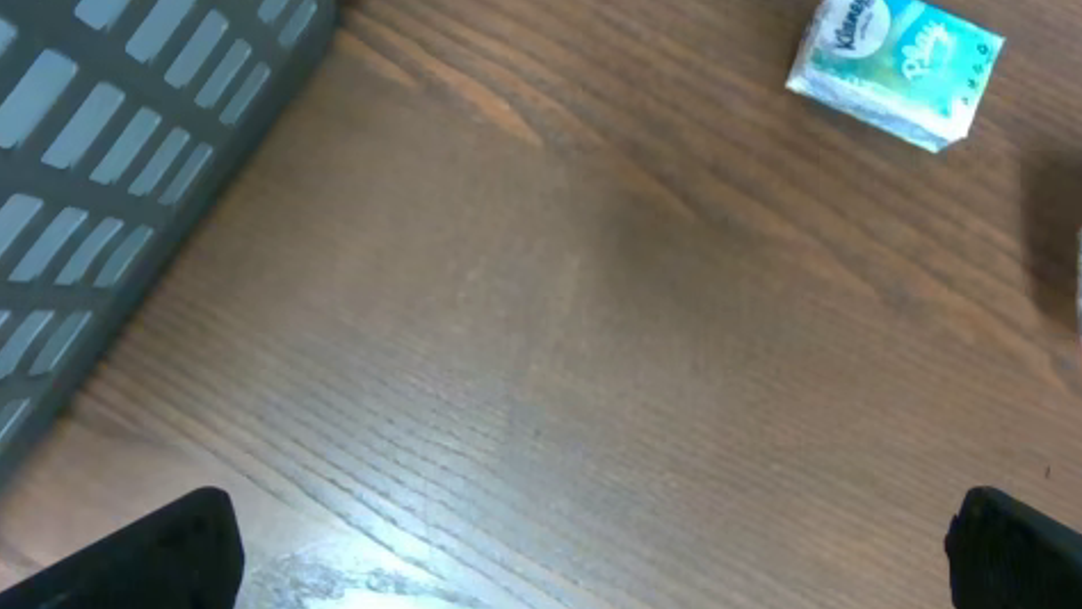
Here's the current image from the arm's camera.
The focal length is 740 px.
How long is the teal pack? Answer in metres. Roughly is fine. Use a full sentence.
The longest measurement of the teal pack is around 0.08 m.
Would you mind estimating how wide the teal pack is? Answer in metres. Roughly is fine. Use a full sentence.
The teal pack measures 0.05 m across.
How far from the camera would you say the teal pack is? Answer in metres. Roughly is fine. Use a full sentence.
The estimated depth of the teal pack from the camera is 0.31 m.
